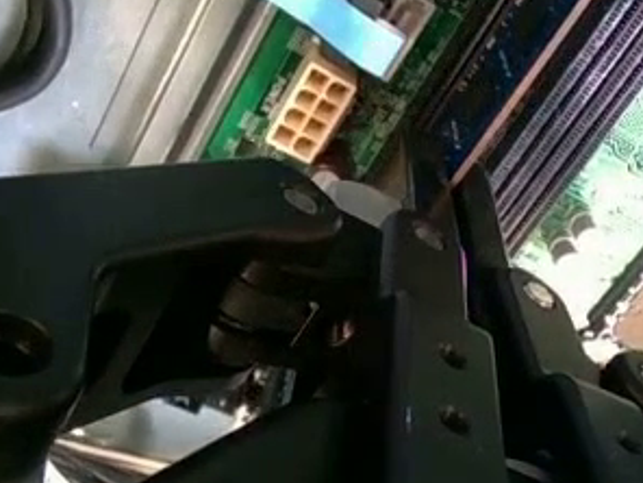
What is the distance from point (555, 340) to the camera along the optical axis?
11.6cm

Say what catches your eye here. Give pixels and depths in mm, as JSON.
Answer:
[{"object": "ram", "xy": [539, 20], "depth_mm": 132}]

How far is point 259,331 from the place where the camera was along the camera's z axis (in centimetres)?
11.1

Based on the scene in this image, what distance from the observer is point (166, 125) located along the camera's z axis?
0.604 ft

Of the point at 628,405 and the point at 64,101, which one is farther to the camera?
the point at 64,101

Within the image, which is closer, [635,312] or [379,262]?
[379,262]

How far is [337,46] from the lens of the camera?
0.142 metres

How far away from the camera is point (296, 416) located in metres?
0.086

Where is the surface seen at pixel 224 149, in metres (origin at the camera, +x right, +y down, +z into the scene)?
(-0.019, -0.019, 0.176)

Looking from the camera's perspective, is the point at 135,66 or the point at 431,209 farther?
the point at 135,66

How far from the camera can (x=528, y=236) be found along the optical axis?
0.178 metres

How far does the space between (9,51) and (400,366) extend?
0.425ft

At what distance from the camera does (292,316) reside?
4.38 inches

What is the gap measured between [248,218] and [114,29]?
3.63 inches

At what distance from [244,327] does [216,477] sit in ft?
0.118

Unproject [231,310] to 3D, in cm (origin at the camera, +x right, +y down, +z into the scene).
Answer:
(-1.1, 0.8, 10.9)

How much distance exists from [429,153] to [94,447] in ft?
0.421

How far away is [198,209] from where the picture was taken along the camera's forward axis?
100mm
